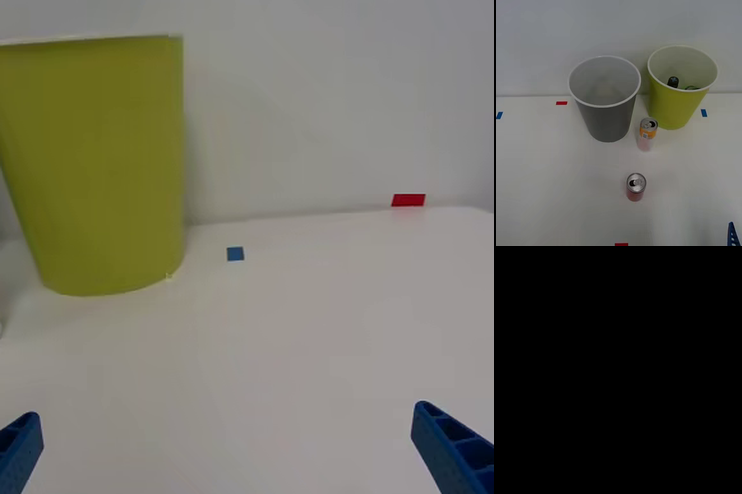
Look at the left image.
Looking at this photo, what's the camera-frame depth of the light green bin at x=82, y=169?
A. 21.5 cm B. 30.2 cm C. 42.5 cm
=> C
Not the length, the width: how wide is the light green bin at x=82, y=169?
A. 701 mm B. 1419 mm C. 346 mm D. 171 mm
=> D
